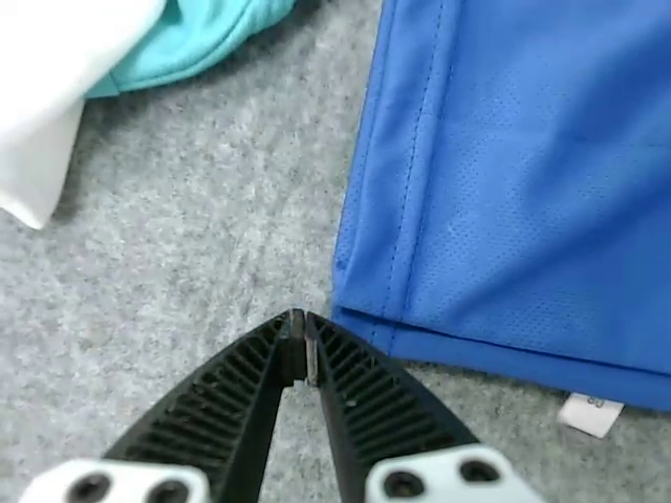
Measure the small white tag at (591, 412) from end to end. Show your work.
True size ≈ 1.4 cm
Edge pixels: (566, 402), (614, 422)
Size in the image = √((614 - 566)² + (422 - 402)²) = 52 px
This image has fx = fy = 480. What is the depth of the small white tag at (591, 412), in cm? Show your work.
Depth = focal length · true size / size in the image = 480 · 1.4 / 52 = 12.9 cm
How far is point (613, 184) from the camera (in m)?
0.124
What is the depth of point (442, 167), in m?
0.130
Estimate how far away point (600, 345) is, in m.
0.126
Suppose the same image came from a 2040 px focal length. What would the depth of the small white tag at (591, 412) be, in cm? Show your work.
Depth = focal length · true size / size in the image = 2040 · 1.4 / 52 = 54.9 cm
